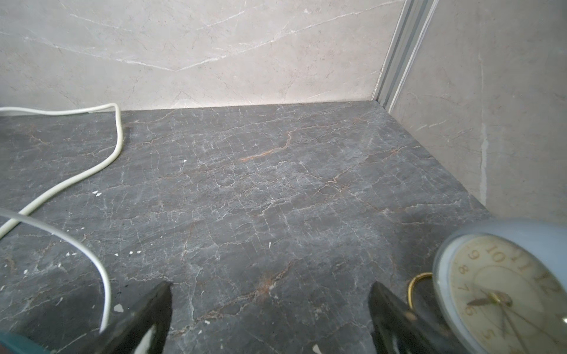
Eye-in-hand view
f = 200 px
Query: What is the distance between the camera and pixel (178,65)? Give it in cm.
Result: about 38.6 cm
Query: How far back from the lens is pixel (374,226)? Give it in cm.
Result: about 21.9 cm
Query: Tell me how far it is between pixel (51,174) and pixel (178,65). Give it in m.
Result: about 0.258 m
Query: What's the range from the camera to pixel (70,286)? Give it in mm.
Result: about 174 mm
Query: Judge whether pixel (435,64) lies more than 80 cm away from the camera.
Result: nope
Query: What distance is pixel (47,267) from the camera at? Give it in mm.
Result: about 186 mm
